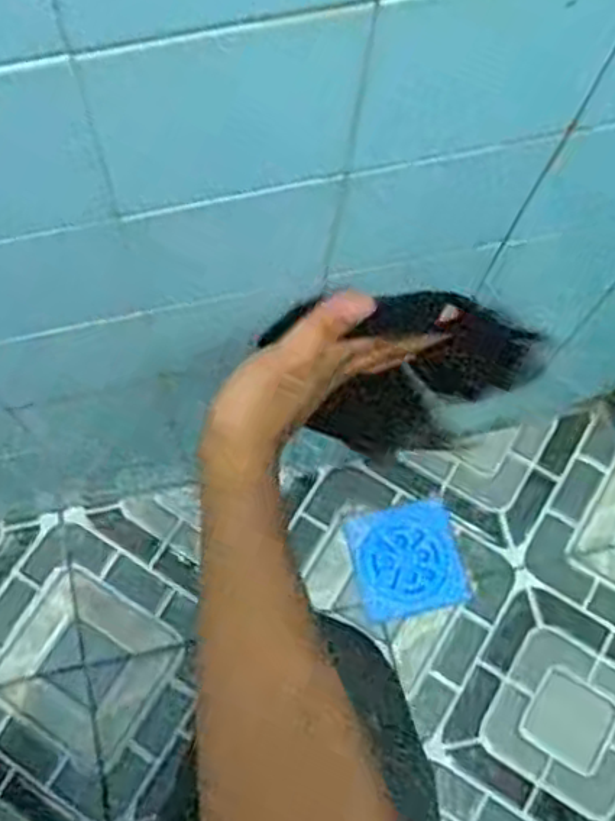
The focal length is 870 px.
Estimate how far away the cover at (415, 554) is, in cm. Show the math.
Endpoints: (391, 507), (420, 615)
True size: about 11.3 cm
Size in the image = sqrt((420 - 391)^2 + (615 - 507)^2) = 112 px
Distance = focal length * true size / size in the image = 870 * 11.3 / 112 = 87.8 cm
